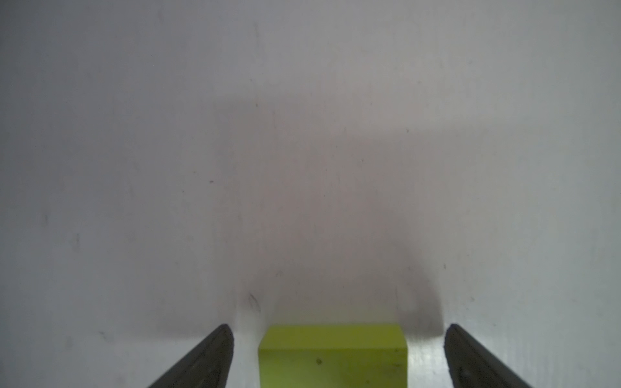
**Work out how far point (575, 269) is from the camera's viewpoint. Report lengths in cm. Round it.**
9 cm

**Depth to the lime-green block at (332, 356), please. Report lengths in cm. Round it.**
8 cm

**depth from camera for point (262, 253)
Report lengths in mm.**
95 mm

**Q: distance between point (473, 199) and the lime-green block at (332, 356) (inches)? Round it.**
3 in

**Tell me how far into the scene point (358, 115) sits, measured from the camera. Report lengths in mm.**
89 mm

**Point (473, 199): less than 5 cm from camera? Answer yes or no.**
no

